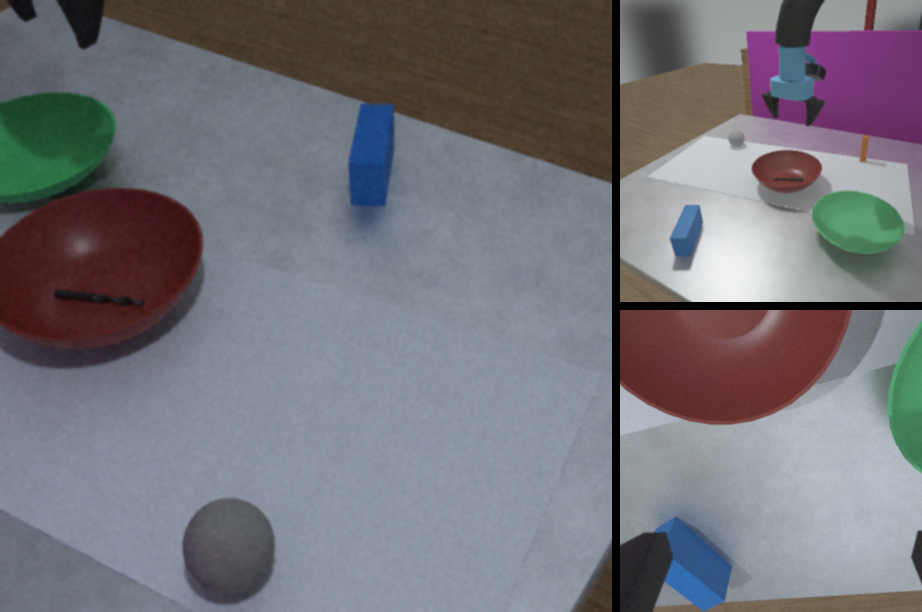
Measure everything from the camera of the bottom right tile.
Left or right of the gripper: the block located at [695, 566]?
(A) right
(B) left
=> (B) left
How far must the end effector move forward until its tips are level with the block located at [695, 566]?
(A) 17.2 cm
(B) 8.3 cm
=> (A) 17.2 cm
